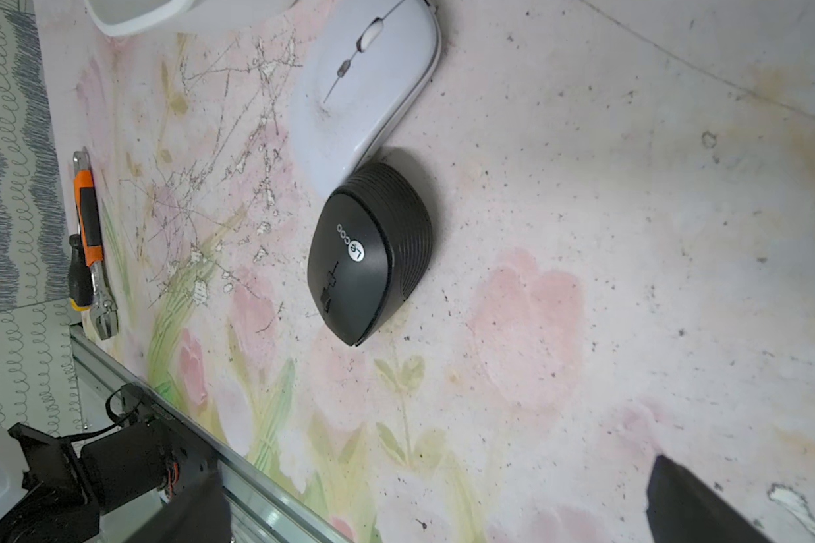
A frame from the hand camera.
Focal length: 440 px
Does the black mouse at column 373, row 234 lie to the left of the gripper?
yep

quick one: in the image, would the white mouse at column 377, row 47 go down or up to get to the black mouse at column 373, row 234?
down

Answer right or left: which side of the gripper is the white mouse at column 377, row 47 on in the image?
left

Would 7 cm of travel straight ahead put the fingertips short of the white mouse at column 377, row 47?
yep

